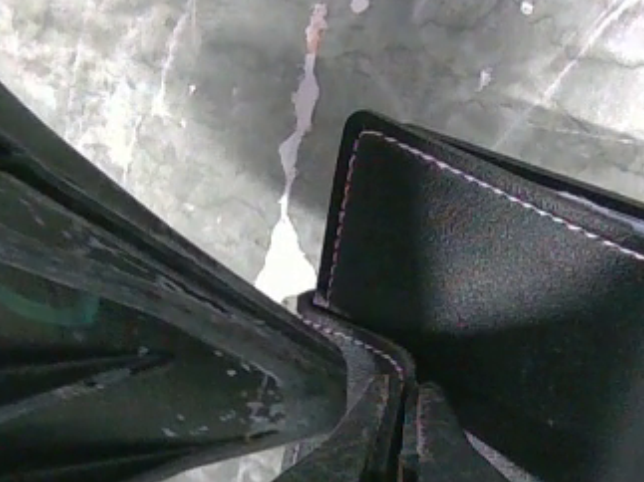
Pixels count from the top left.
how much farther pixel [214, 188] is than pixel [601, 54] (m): 0.066
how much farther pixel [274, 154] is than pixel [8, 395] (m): 0.070
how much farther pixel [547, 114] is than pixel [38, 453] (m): 0.020
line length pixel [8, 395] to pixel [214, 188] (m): 0.093
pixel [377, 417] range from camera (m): 0.120
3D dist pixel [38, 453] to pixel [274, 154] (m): 0.087
